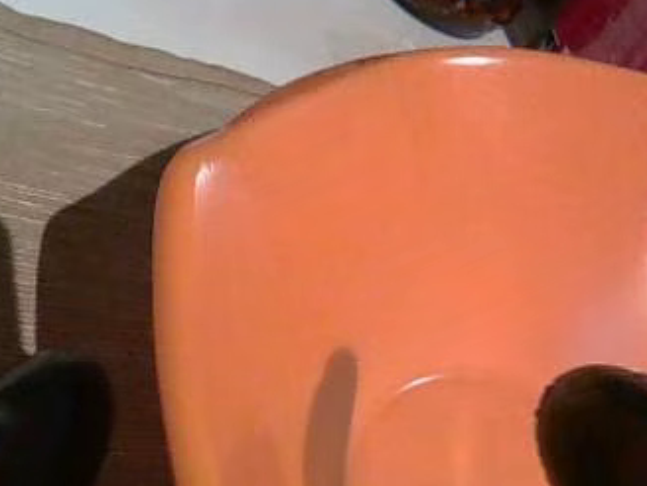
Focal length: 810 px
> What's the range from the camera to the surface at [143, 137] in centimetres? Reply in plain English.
It's roughly 19.1 centimetres from the lens.
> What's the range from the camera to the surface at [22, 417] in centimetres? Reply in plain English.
It's roughly 7.4 centimetres from the lens.
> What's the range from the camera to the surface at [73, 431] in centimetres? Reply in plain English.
It's roughly 8.9 centimetres from the lens.
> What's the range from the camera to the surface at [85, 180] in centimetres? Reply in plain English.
It's roughly 17.3 centimetres from the lens.
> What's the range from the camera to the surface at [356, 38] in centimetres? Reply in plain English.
It's roughly 27.0 centimetres from the lens.
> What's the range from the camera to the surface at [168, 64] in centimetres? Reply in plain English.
It's roughly 21.3 centimetres from the lens.
